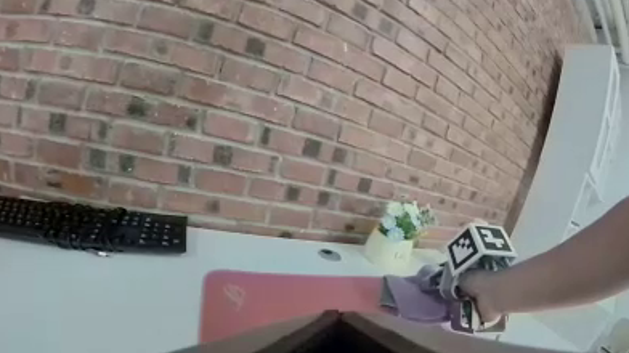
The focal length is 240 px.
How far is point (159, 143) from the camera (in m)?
0.417
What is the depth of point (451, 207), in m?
0.886
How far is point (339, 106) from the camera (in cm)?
56.1
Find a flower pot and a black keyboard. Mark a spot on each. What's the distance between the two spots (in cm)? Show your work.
Flower pot: at (390, 255), depth ~ 59.1 cm
Black keyboard: at (114, 236), depth ~ 31.3 cm
Offset across the image ~ 50.7 cm
Depth offset = 59.1 - 31.3 = 27.8 cm
Straight-line distance = sqrt(offset across the image**2 + depth offset**2) = sqrt(50.7**2 + 27.8**2) = 57.8 cm
